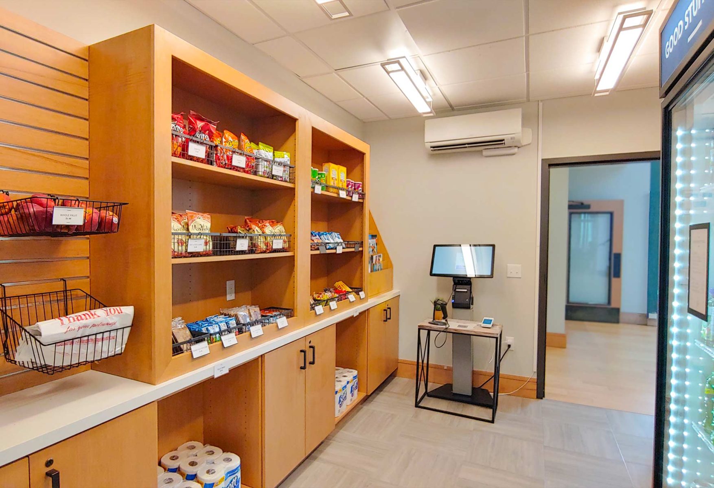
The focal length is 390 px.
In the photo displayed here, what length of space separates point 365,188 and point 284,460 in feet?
7.10

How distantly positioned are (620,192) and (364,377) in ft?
21.1

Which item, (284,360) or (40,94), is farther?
(284,360)

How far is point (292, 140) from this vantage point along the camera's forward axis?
2.47 metres

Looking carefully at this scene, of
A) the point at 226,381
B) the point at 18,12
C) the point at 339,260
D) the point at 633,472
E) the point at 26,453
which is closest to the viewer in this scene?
the point at 26,453

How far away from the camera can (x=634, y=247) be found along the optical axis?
699 cm

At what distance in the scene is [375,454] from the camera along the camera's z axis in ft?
8.92

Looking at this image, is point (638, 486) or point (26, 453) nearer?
point (26, 453)

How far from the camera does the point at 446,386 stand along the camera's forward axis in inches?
153

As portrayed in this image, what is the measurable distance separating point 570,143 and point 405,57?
1.88 m

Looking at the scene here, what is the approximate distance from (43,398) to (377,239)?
3111 millimetres

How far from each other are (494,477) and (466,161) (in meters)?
2.78

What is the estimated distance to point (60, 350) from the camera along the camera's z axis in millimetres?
1291

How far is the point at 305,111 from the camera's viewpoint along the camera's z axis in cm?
253

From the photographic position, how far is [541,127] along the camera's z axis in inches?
144

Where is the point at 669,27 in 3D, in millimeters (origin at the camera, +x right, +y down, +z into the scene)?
(1267, -878, 1567)

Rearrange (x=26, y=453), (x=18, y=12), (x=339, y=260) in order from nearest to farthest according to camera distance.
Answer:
(x=26, y=453), (x=18, y=12), (x=339, y=260)

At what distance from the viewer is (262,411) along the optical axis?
81.4 inches

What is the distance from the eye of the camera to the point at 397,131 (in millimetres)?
4266

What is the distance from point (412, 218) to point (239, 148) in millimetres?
2443

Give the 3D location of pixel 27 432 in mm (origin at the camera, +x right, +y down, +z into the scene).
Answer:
(-973, 559, 1145)

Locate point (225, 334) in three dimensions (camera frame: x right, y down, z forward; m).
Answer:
(-0.64, 0.44, 1.89)

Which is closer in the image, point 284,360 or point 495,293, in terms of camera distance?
point 284,360
